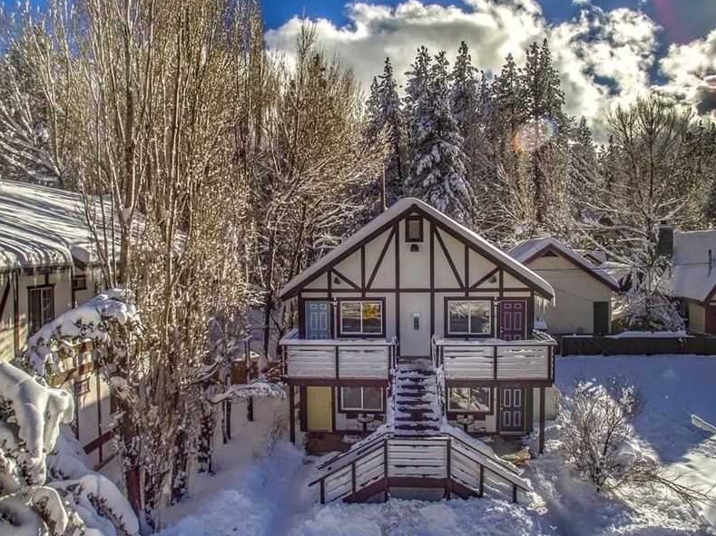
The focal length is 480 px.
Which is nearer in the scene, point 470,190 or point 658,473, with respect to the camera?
point 658,473

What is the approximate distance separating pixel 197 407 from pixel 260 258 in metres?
8.87

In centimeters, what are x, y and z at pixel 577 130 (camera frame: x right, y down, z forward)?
(2174, -1370, 4684)

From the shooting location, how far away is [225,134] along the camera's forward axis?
12428 millimetres

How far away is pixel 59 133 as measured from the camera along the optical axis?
14.5 meters

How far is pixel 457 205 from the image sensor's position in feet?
92.6

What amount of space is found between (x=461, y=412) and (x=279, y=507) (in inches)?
259

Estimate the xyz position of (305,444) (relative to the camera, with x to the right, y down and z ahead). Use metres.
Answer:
(-1.63, 5.46, 14.91)

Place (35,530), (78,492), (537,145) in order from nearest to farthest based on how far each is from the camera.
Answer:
(35,530) → (78,492) → (537,145)

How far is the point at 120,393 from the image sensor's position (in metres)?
8.31

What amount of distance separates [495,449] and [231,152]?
1198cm

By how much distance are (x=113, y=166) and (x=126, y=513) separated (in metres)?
5.72

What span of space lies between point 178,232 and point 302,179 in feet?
24.9

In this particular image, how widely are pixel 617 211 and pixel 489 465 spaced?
19341mm

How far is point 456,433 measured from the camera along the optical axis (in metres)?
13.1

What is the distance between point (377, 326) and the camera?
615 inches

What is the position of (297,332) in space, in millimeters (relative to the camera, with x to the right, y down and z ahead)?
(-1950, 2049, 15314)

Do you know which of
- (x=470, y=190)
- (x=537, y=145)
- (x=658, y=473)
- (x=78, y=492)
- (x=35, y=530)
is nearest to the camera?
(x=35, y=530)

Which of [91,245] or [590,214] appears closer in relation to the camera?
[91,245]

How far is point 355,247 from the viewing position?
1492cm

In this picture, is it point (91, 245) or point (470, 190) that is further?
point (470, 190)

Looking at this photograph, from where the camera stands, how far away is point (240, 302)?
1220 cm

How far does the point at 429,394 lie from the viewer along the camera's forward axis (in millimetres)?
13523
